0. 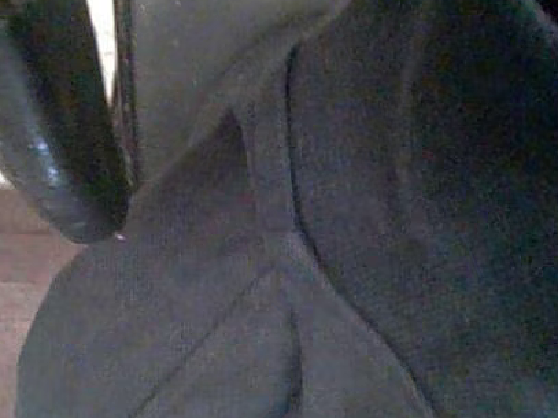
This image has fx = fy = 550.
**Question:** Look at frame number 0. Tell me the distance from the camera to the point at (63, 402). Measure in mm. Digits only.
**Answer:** 134

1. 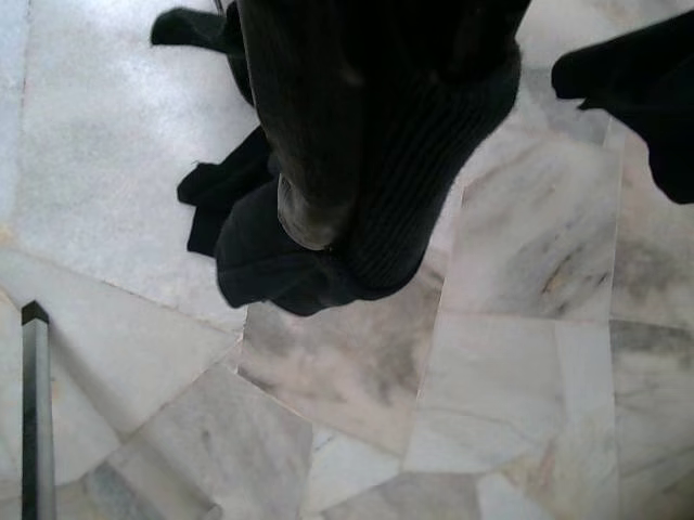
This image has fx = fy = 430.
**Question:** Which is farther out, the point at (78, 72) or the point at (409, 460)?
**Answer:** point at (409, 460)

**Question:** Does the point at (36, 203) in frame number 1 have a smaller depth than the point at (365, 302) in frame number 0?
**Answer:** No.

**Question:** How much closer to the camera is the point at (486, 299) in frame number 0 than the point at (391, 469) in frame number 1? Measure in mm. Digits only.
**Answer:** 685

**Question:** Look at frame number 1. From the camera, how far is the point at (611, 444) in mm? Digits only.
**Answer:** 867

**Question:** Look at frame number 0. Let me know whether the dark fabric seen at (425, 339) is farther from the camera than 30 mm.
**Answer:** Yes.

